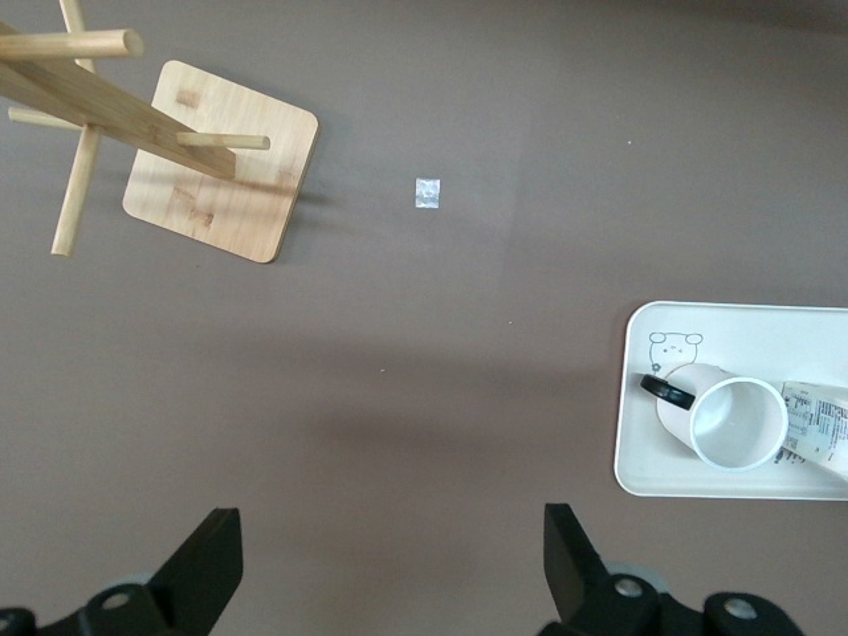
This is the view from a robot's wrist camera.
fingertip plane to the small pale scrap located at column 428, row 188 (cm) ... 38.3
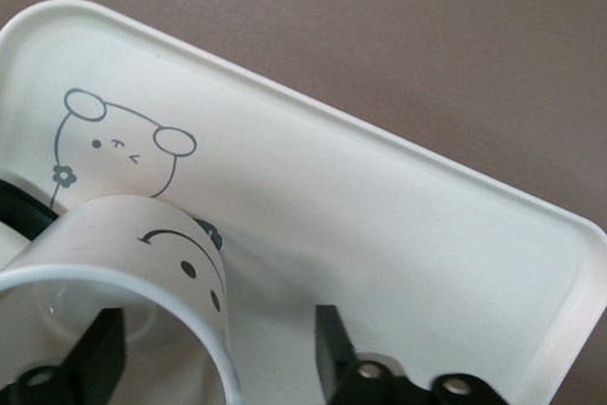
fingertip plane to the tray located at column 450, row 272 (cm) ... 5.9
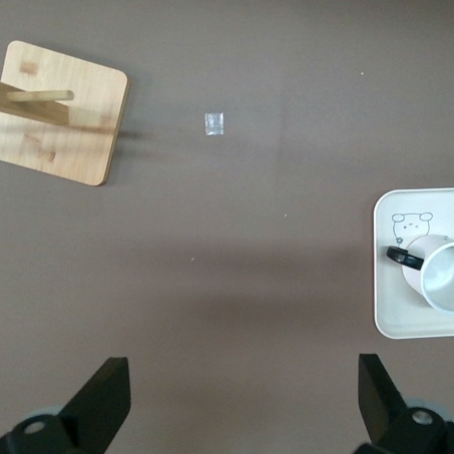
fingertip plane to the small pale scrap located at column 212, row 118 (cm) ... 38.8
